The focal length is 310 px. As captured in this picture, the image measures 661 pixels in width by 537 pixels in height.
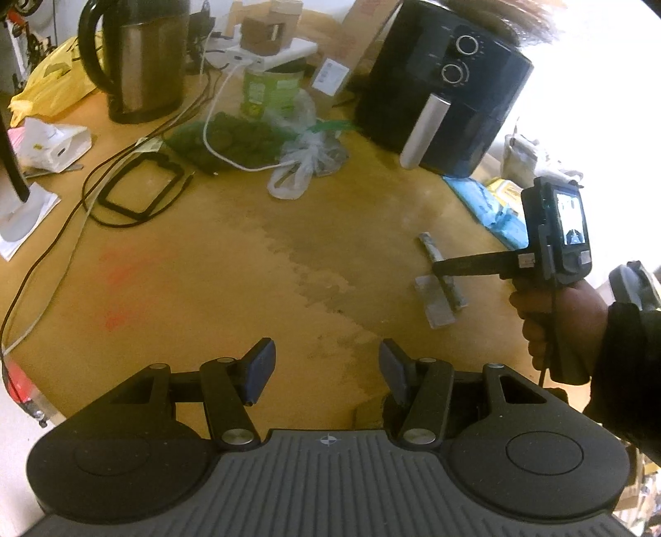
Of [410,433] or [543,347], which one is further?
[543,347]

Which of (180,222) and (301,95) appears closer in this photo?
(180,222)

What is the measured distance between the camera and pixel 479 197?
486 mm

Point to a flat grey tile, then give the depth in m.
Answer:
(436, 300), 0.349 m

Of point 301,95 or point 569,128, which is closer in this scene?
point 301,95

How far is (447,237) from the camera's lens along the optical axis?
1.401 feet

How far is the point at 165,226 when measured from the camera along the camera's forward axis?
31.1 cm

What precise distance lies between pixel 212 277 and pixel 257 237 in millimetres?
72

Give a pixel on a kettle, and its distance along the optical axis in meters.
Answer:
(141, 62), 0.328 meters

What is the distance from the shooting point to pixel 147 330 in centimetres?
24.8

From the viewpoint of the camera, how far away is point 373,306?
329 millimetres

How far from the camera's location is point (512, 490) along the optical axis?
0.04m

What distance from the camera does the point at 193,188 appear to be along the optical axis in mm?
350

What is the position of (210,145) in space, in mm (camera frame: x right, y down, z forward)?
(-152, -168, 349)

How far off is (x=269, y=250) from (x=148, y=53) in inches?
15.26

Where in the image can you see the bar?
(430, 245)

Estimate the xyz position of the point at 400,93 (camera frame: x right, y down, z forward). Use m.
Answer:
(0.115, -0.291, 0.420)

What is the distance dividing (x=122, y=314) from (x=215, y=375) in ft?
0.74

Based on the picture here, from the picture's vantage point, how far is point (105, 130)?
1.230 feet

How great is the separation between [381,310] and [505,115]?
405mm
